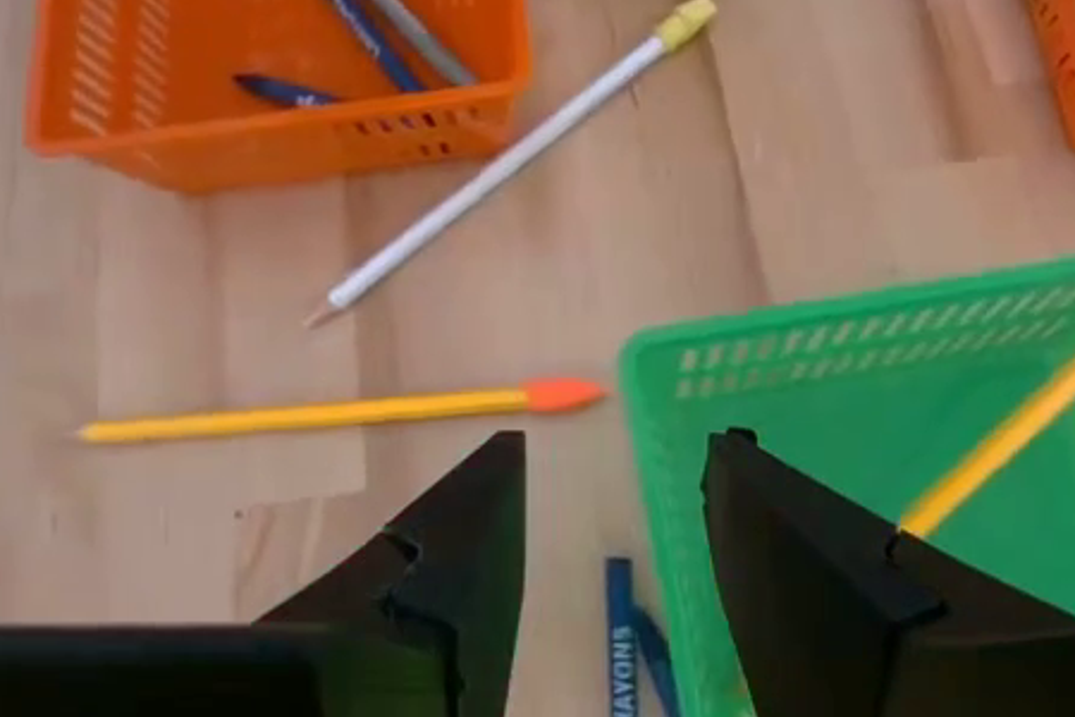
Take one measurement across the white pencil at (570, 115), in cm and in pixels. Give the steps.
True size ≈ 18.0 cm
Edges: (313, 324), (710, 2)
Apparent size = √((710 - 313)² + (324 - 2)²) = 511 px
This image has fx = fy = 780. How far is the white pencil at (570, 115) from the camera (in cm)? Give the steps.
Depth = focal length × true size / apparent size = 780 × 18.0 / 511 = 27.5 cm
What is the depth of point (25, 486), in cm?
25.8
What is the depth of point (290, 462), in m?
0.253
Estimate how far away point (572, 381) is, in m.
0.247
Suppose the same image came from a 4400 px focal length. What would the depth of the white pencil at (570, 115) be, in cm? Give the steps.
Depth = focal length × true size / apparent size = 4400 × 18.0 / 511 = 155.0 cm
